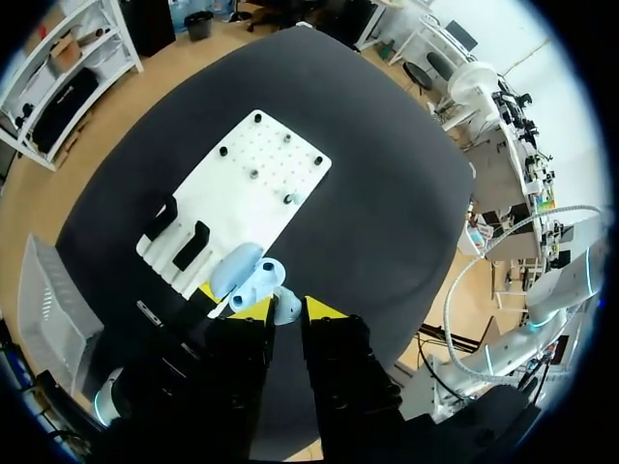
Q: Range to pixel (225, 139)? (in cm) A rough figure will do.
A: 28
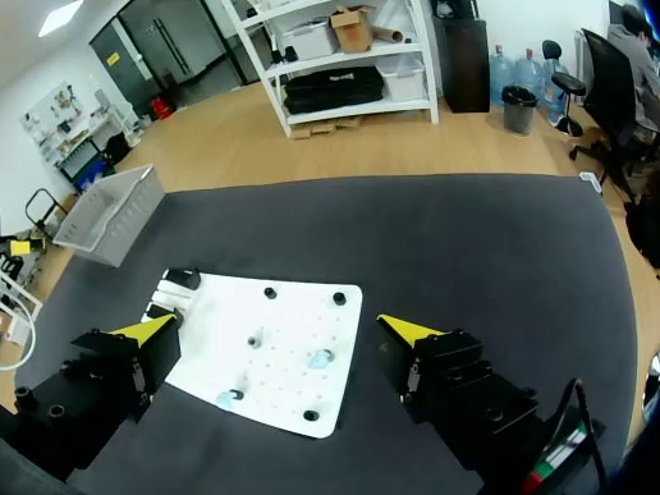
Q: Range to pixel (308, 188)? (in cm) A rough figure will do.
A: 41
